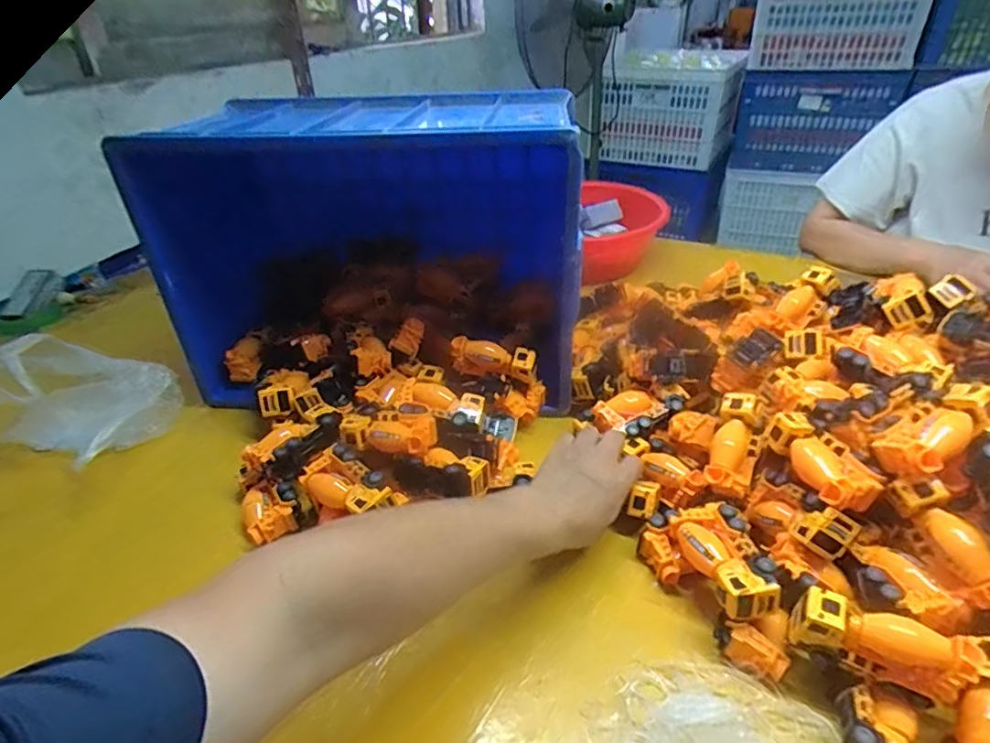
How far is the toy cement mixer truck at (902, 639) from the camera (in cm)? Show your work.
Endpoints: (790, 614), (989, 680)
True span ~ 15.1 cm
Span in the image = sqrt((989 - 790)**2 + (680 - 614)**2) = 210 px
Focal length ~ 560 px
Distance from the camera = focal length * true span / span in the image = 560 * 15.1 / 210 = 40.3 cm
